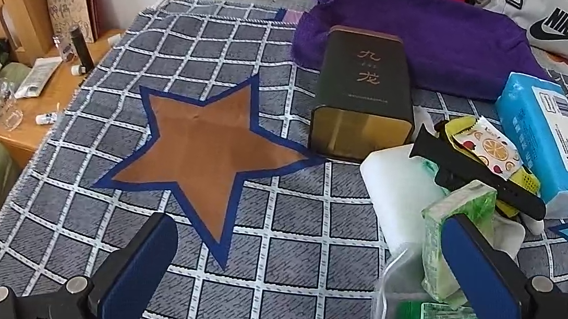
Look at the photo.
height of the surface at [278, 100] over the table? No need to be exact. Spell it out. Zero centimetres
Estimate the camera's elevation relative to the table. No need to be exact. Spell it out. Twenty-two centimetres
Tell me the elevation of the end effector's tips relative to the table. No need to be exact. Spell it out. Ten centimetres
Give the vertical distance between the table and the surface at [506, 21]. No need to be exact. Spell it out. Three centimetres
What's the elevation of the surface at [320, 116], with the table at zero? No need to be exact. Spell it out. Five centimetres
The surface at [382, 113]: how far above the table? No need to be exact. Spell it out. Six centimetres
